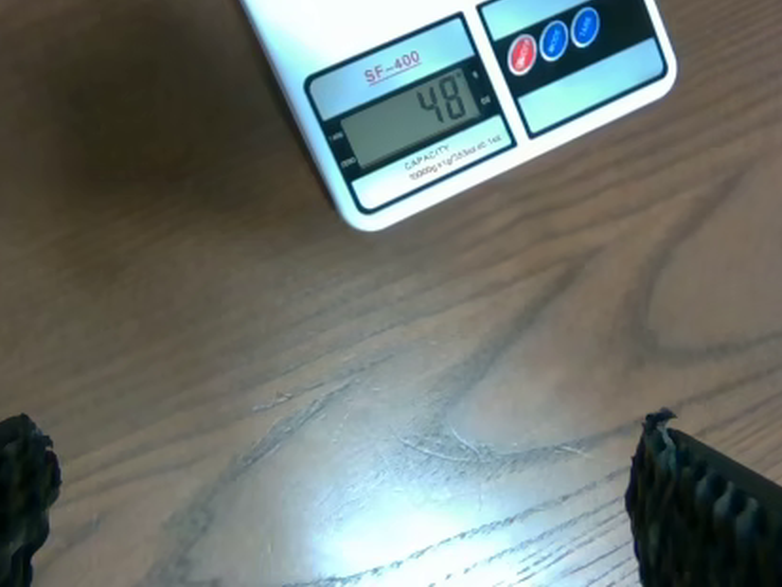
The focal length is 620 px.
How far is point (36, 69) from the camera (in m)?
0.23
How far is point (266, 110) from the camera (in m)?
0.24
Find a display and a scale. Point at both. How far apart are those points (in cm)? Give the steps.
Display: at (432, 106), depth ≈ 23.1 cm
Scale: at (459, 21), depth ≈ 23.2 cm
Gap in the image plane ≈ 3.4 cm
Depth gap = 23.2 - 23.1 = 0.1 cm
Straight-line distance = sqrt(gap in the image plane^2 + depth gap^2) = sqrt(3.4^2 + 0.1^2) = 3.4 cm
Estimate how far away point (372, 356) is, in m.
0.24
